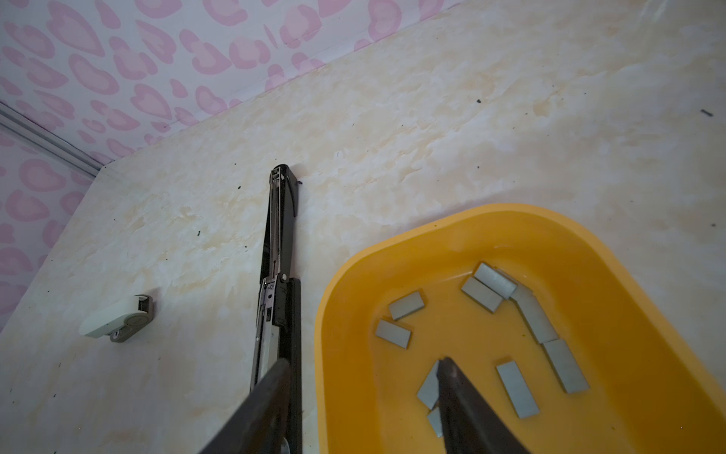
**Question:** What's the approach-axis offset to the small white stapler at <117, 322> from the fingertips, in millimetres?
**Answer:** 159 millimetres

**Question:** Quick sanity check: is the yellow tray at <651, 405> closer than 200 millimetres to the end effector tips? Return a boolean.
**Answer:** true

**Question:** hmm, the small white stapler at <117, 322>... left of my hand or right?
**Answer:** left

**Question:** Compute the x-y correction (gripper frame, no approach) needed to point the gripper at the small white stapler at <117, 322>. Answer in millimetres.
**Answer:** left: 281 millimetres, down: 138 millimetres

